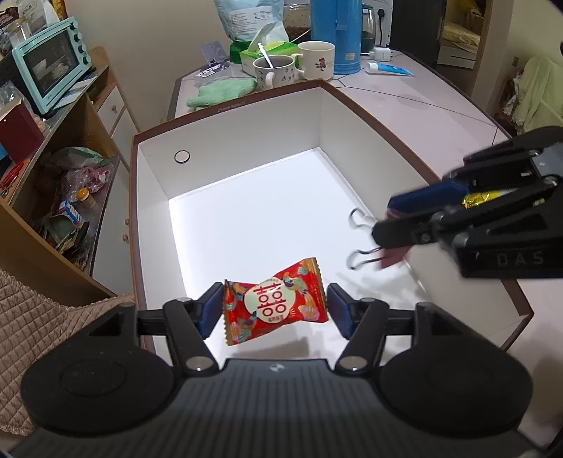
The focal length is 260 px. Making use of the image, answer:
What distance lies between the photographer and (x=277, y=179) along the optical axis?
356 millimetres

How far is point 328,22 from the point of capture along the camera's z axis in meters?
0.454

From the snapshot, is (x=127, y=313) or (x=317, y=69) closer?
(x=127, y=313)

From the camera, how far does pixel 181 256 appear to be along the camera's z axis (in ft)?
0.978

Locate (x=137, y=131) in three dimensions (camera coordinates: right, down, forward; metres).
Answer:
(-0.733, -0.487, 1.180)

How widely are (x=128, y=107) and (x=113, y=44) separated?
35.3 centimetres

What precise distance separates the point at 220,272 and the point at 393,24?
1.065 metres

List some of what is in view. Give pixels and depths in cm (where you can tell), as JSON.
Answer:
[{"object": "teal toaster oven", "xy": [48, 69]}, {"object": "pinkish tabletop", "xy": [422, 106], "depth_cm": 46.7}, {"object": "white box", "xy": [246, 141], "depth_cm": 33.0}]

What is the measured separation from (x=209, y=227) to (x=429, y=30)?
116.9cm

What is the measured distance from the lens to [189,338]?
0.070m

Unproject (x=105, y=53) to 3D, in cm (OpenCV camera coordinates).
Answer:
(-77.7, -77.1, 80.7)

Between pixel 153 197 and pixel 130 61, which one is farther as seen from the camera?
pixel 130 61

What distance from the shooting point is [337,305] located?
11.3cm

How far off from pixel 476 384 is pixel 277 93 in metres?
0.325

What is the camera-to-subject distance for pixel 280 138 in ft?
1.143

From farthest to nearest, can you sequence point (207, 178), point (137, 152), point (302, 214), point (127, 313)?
1. point (207, 178)
2. point (302, 214)
3. point (137, 152)
4. point (127, 313)

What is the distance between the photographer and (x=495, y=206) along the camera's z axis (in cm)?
7.9

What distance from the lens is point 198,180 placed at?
1.142 feet
